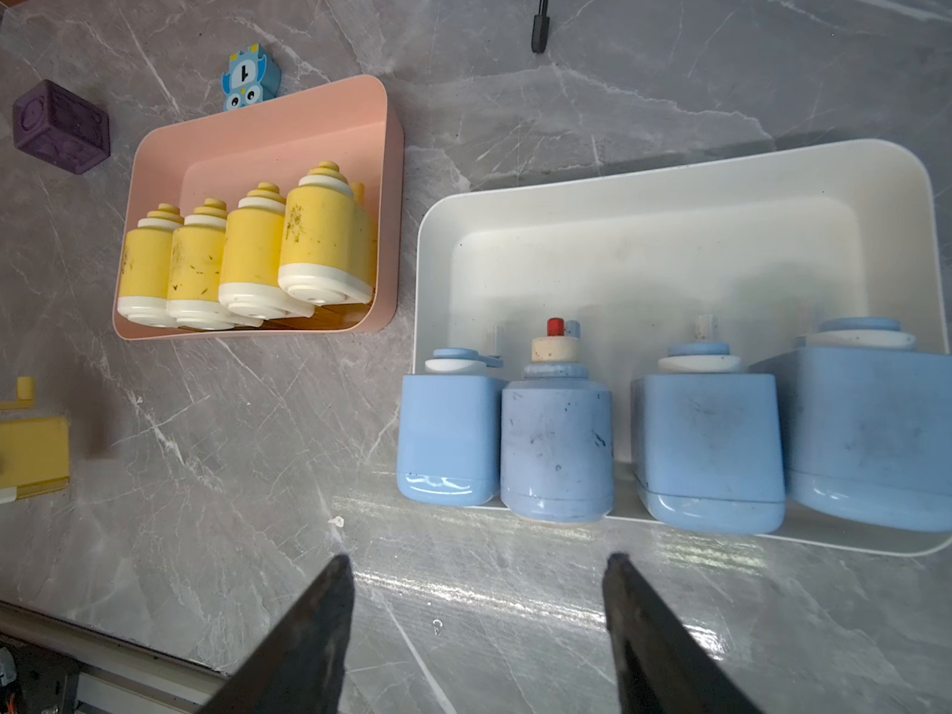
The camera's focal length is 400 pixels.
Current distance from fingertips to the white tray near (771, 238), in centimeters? 25.7 centimeters
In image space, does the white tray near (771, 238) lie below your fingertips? no
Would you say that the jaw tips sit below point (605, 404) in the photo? yes
